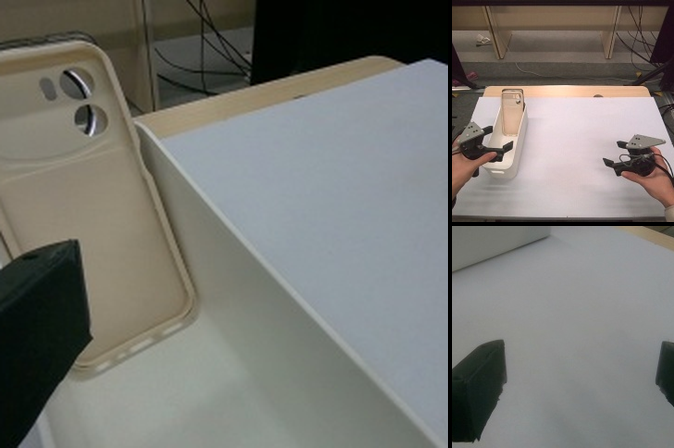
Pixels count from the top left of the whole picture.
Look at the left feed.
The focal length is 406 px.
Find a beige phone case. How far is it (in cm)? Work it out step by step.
Pixel: (75, 187)
Edges: (16, 48), (129, 353)
Size in the image = √((129 - 16)² + (353 - 48)²) = 325 px
Real size ≈ 17.2 cm
Distance = focal length × real size / size in the image = 406 × 17.2 / 325 = 21.5 cm
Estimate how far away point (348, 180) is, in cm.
37.9
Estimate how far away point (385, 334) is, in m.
0.250
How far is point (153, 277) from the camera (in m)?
0.242
